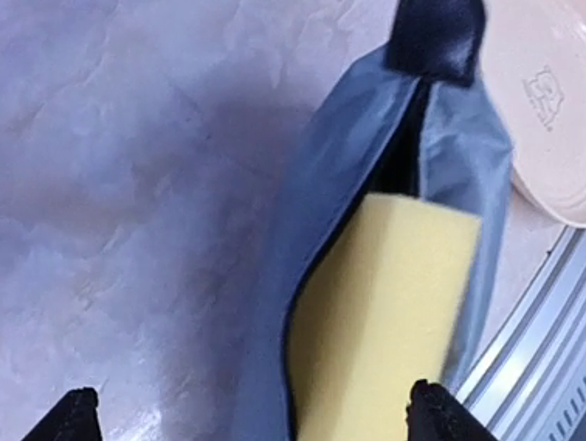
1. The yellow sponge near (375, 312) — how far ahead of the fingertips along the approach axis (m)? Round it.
0.05 m
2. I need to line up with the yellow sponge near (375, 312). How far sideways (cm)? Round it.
right by 3 cm
